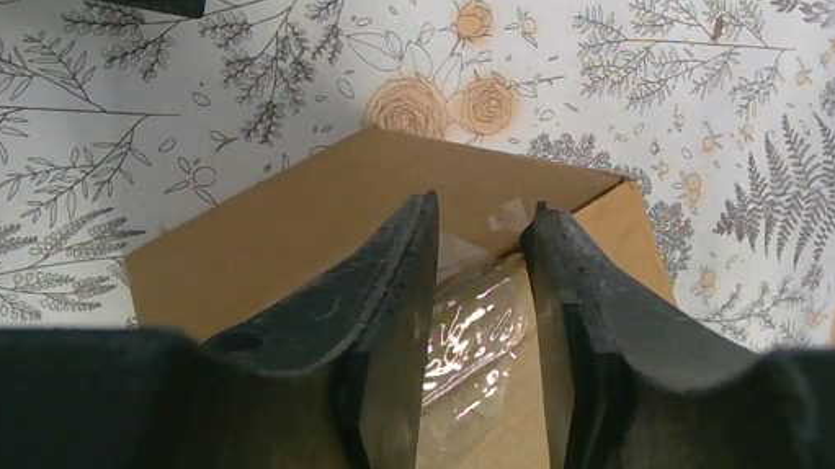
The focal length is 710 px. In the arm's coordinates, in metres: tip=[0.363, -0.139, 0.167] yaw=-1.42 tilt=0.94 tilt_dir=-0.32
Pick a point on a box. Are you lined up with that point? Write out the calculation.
Box: at (260, 244)
Spot straight below the gripper: (299, 161)
Offset right in the image ≈ -0.026 m
Offset up in the image ≈ -0.020 m
Image right, in the arm's axes = (cos(yaw), sin(yaw)) = (cos(-1.42), sin(-1.42)) = (0.150, -0.989)
Image up, in the arm's axes = (-sin(yaw), cos(yaw)) = (0.989, 0.150)
Move = offset right × image right + offset up × image up = -0.026 × (0.150, -0.989) + (-0.020) × (0.989, 0.150) = (-0.024, 0.023) m
Target = tip + move = (0.363, -0.139) + (-0.024, 0.023) = (0.339, -0.116) m
Distance to move = √((-0.024)² + 0.023²) = 0.033 m
Lined up (within 0.02 m)? 0.033 ≥ 0.02, so no
